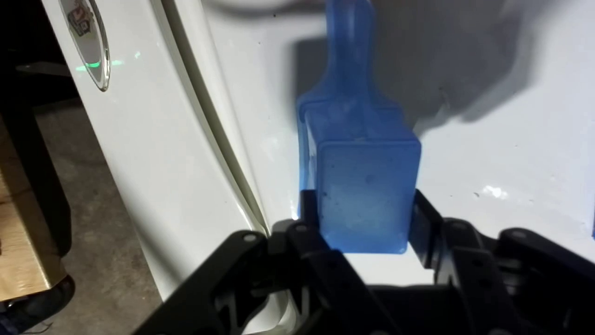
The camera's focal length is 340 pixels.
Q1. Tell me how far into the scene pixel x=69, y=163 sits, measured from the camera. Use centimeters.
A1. 108.3

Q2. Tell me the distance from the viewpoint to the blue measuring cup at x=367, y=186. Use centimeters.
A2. 14.7

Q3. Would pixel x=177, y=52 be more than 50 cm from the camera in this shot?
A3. No.

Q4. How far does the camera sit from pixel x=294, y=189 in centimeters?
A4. 22.6

